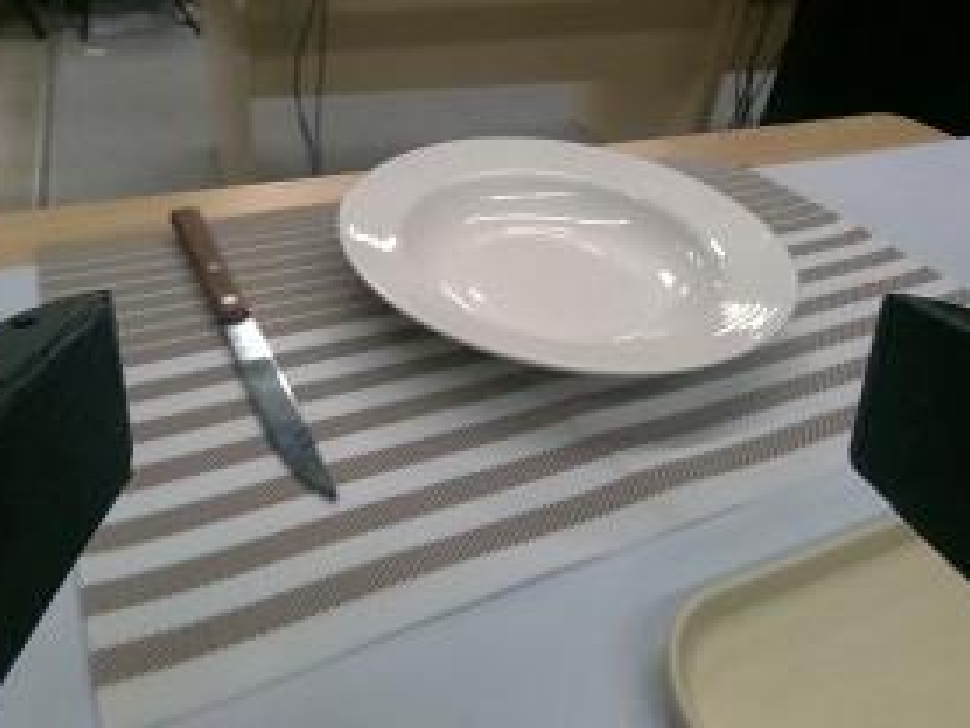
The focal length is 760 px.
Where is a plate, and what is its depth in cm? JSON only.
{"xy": [541, 246], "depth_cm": 40.4}
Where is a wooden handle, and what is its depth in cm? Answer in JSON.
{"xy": [225, 302], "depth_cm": 34.0}
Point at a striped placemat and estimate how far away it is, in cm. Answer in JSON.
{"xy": [516, 470], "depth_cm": 28.2}
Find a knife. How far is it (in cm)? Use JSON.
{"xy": [271, 400], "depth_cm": 29.8}
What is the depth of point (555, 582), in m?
0.243
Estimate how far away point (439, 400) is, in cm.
30.9
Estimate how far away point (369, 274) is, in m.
0.320
